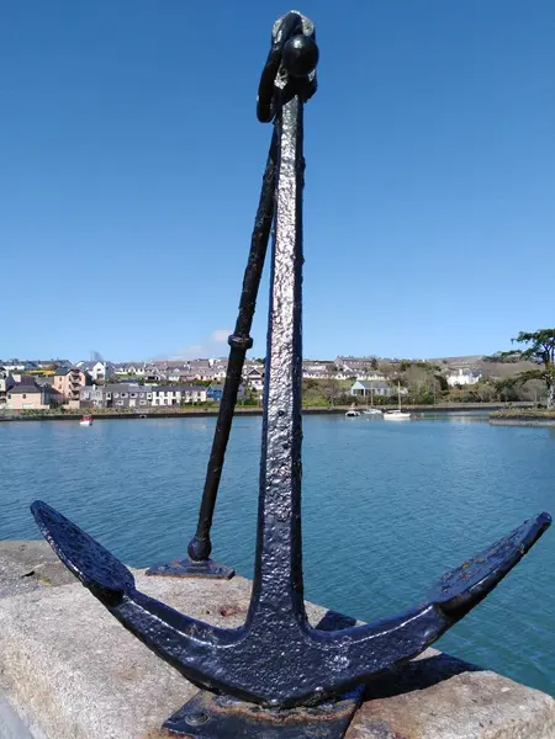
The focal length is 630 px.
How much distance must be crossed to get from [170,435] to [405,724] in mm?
57208

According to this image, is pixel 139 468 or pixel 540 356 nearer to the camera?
pixel 139 468

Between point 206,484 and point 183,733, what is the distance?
1.70m

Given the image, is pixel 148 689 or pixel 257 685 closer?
pixel 257 685

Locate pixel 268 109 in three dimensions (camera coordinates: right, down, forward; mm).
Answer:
(-41, -1161, 2791)

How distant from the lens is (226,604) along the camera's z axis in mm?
3252

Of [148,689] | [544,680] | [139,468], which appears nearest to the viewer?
[148,689]

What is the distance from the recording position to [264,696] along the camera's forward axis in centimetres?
199

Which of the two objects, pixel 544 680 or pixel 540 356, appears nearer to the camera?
pixel 544 680

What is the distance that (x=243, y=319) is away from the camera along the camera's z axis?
132 inches

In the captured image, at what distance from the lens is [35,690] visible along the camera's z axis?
2.60 metres

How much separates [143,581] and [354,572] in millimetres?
8433

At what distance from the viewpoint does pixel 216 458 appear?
11.8 feet

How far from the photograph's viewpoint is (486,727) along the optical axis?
2.02 meters

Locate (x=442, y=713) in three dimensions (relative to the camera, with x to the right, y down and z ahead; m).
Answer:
(0.55, 1.16, 2.11)

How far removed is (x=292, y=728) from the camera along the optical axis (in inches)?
77.7

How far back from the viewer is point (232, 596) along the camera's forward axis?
338cm

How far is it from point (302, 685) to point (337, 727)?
169mm

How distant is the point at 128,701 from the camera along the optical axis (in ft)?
7.34

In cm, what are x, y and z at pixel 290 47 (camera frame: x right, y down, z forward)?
(5, -119, 232)

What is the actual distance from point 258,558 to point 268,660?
0.31 meters

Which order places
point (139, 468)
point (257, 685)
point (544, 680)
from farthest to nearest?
point (139, 468) → point (544, 680) → point (257, 685)

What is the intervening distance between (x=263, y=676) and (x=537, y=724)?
0.96 meters
